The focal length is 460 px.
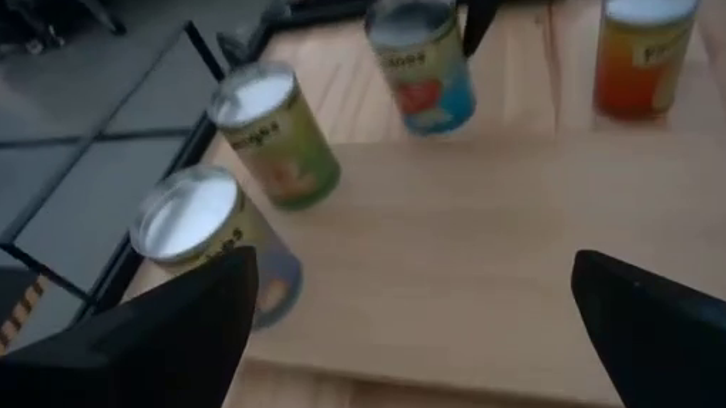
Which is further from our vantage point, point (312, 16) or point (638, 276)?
point (312, 16)

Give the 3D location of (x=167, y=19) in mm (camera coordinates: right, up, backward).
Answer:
(-1413, 1340, -3357)

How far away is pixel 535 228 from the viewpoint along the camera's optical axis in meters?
0.31

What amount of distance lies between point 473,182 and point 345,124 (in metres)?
0.21

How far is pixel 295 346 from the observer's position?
0.31 m

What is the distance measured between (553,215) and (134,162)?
2369 mm

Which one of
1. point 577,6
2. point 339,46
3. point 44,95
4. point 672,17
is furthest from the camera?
point 44,95

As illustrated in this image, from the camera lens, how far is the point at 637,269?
0.09 metres

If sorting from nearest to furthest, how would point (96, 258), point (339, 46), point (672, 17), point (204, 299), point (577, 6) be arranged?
point (204, 299), point (672, 17), point (577, 6), point (339, 46), point (96, 258)

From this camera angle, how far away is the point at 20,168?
2.54 metres

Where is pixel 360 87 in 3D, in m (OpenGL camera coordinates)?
(-0.002, 0.142, -0.557)

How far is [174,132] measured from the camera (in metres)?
2.38

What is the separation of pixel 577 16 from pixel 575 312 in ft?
1.29

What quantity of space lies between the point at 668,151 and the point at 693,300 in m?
0.29

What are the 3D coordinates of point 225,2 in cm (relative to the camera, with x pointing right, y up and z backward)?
(-96.4, 142.5, -325.2)

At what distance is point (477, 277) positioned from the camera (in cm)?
29.8

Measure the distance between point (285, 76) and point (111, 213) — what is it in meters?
2.04

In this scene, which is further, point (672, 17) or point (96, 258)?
point (96, 258)

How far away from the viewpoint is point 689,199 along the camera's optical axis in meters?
0.29

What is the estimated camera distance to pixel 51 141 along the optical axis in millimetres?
2638

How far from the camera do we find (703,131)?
31.3 cm

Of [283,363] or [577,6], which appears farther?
[577,6]

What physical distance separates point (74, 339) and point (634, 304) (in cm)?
9.3
